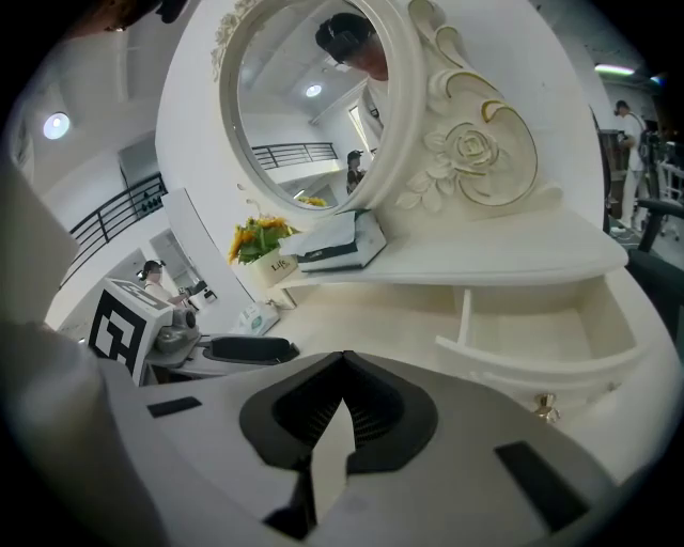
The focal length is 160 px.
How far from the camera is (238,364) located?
0.105m

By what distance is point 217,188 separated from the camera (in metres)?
0.605

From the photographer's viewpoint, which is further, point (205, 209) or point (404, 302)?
point (205, 209)

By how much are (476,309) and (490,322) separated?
0.023 meters

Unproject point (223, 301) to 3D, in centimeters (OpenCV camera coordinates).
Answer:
(-118.5, 28.6, 137.5)

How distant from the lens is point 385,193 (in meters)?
0.234

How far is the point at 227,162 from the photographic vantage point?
0.399 meters

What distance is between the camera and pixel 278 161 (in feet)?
12.298

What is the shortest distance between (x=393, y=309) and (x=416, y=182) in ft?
0.667

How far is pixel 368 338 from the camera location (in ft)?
0.765

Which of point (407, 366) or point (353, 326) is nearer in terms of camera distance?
point (407, 366)

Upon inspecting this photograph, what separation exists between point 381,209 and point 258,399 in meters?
0.279

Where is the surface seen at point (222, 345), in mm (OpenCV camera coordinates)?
(-137, 82, 149)

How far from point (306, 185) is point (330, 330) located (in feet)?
15.458

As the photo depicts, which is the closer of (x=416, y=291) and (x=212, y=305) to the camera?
(x=416, y=291)

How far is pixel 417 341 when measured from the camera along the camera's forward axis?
0.188 meters

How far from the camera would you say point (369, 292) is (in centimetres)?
34.0
